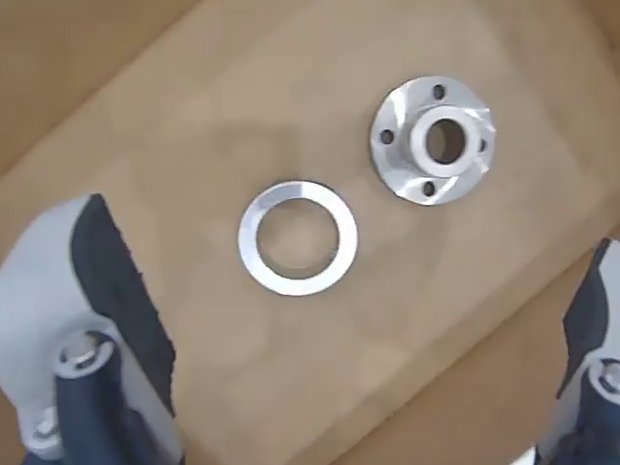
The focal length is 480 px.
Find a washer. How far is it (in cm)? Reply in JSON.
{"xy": [286, 191], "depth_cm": 19.9}
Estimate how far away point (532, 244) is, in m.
0.23
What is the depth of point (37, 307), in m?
0.08
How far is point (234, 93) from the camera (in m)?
0.20
